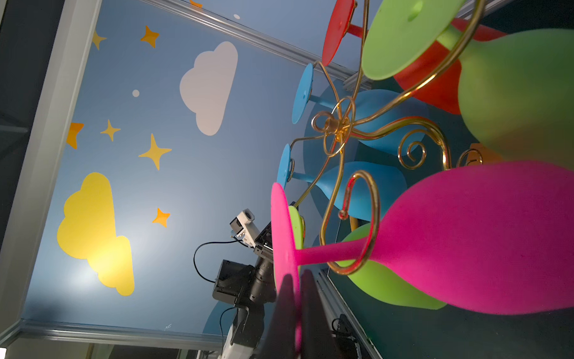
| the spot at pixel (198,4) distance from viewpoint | 67.2 centimeters |
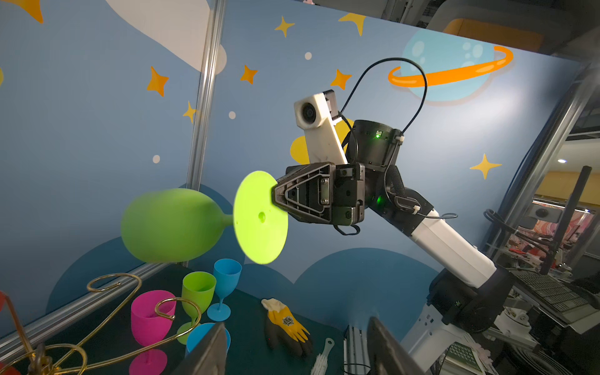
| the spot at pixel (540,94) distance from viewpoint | 56.3 centimeters |
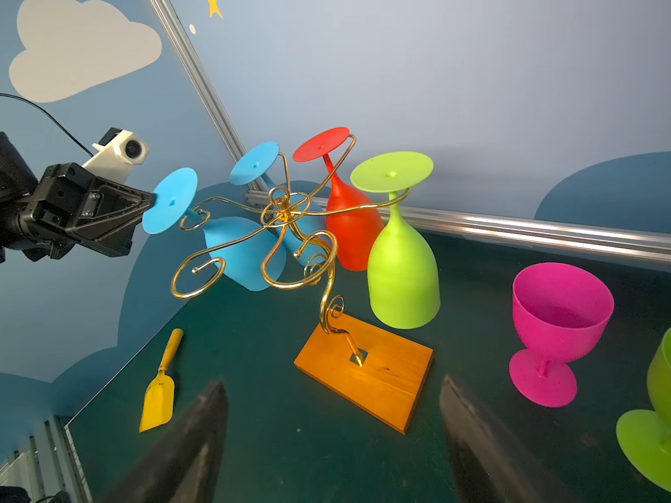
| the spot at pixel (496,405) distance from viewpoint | 40.9 centimeters |
